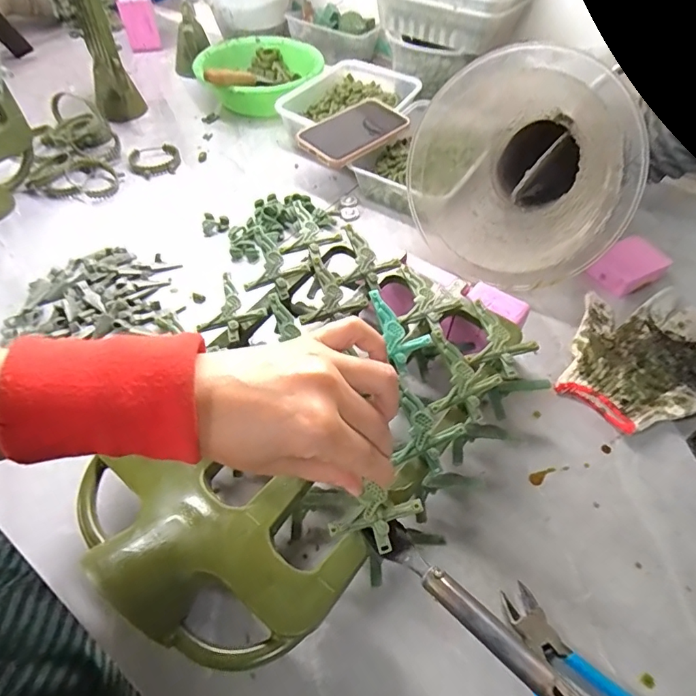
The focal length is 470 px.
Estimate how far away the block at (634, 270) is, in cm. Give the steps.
Edge pixels: (603, 289), (654, 245)
Actual span ≈ 7.5 cm
Apparent span = √((654 - 603)² + (289 - 245)²) = 67 px
Distance from the camera = focal length × actual span / apparent span = 470 × 7.5 / 67 = 52.6 cm
